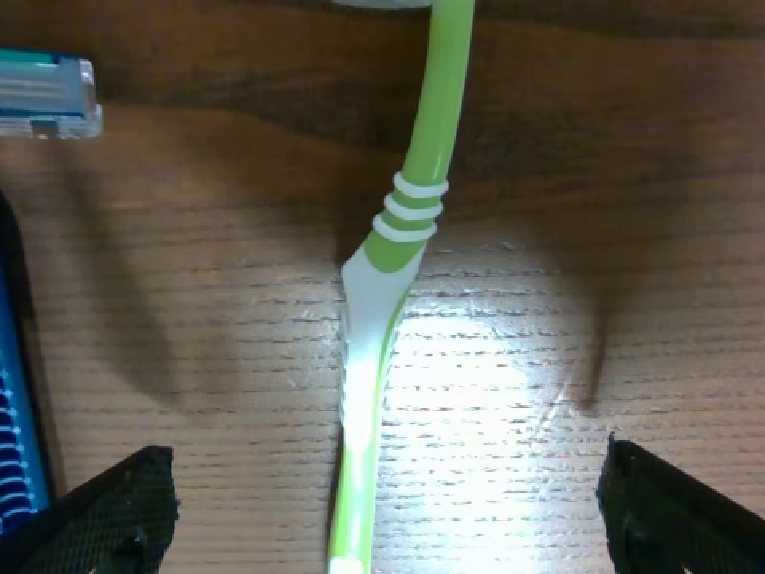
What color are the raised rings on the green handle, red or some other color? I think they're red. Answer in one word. White
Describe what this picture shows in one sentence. A green and white toothbrush-like handle lies on a wooden surface between two black gripper fingers, with a blue ridged object and a clear-and-teal plastic item partly visible on the left.
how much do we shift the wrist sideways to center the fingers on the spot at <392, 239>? Right 0.3 cm.
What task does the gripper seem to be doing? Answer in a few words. Reaching to pick something up
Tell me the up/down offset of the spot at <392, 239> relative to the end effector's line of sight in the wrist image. Up 4.5 cm.
